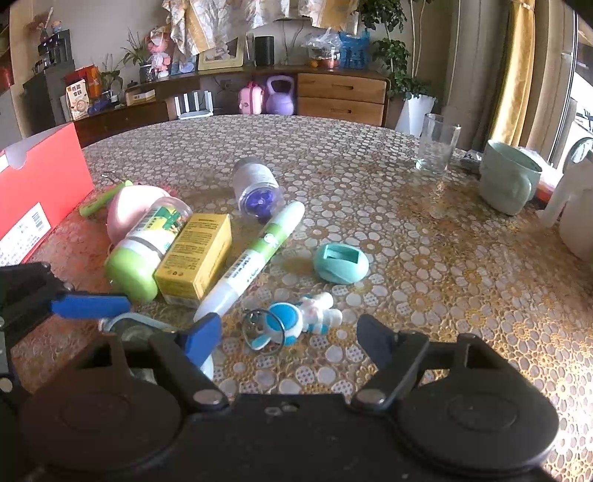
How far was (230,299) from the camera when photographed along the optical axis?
0.579 ft

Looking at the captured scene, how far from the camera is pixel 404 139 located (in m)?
0.44

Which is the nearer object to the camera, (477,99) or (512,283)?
(512,283)

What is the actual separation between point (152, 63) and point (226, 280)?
81.15 inches

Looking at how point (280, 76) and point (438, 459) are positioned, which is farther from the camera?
point (280, 76)

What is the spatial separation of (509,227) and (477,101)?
1.42m

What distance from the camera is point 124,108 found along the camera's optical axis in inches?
57.85

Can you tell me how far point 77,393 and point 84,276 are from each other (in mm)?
207

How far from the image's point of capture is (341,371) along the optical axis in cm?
15.1

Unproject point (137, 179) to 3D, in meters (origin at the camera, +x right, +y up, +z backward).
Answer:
(-0.213, 0.102, -0.332)

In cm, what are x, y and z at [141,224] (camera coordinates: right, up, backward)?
(-11.0, 2.0, -18.1)

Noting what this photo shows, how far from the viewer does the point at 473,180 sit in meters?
0.34

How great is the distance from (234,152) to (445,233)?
298 mm

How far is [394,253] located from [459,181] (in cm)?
21.3

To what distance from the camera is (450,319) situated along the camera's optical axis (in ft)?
0.57

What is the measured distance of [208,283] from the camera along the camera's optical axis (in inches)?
7.20

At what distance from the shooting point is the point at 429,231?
0.813 ft

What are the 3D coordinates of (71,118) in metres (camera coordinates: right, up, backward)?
(-1.792, 1.101, -1.512)

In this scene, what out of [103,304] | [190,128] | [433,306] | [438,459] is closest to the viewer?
[438,459]

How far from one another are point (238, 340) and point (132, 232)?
108 millimetres

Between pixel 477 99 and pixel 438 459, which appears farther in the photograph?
pixel 477 99

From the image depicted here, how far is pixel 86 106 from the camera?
156.7cm

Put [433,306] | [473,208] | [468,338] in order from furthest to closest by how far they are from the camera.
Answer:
[473,208]
[433,306]
[468,338]
